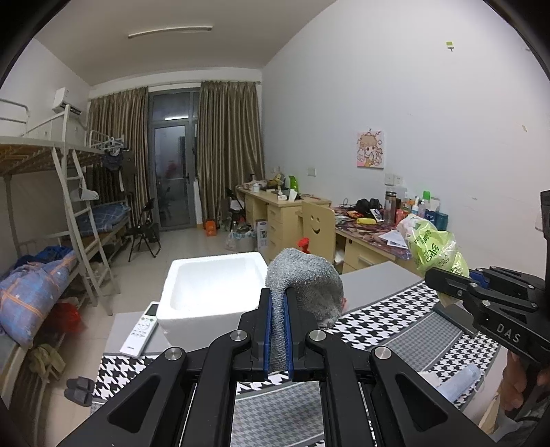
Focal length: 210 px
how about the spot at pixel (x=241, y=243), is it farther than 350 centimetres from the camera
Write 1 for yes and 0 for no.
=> 0
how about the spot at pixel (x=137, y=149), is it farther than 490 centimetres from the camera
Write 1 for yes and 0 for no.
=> 0
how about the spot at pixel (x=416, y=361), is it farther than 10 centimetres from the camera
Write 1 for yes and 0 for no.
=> 1
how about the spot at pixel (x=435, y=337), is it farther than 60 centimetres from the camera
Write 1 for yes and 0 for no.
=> 0
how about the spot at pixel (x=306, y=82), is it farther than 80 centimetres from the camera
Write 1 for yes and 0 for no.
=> 1
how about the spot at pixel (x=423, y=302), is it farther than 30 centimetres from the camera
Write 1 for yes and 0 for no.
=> 1
